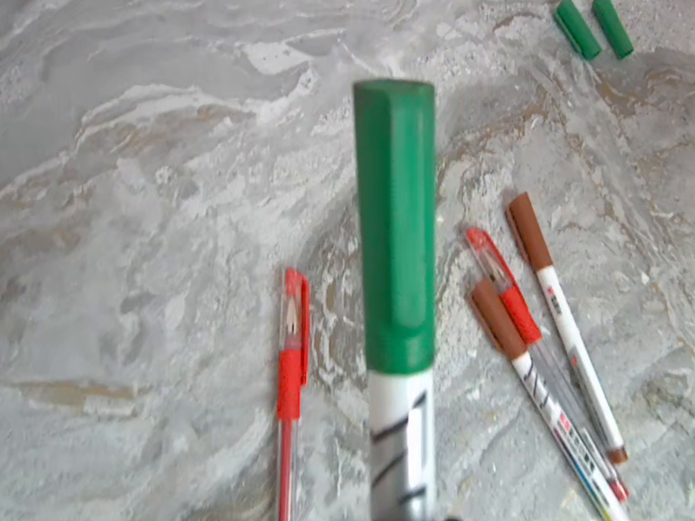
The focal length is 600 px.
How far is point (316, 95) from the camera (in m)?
0.33
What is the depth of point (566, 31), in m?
0.39
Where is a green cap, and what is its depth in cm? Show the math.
Location: (404, 322)
Edge pixels: (393, 79), (402, 374)
Span in the image = sqrt((402 - 393)^2 + (374 - 79)^2) = 295 px
Actual span: about 3.3 cm
Depth = focal length * actual span / span in the image = 600 * 3.3 / 295 = 6.7 cm
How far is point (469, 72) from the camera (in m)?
0.36
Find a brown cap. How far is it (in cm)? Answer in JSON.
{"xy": [522, 215], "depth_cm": 33.0}
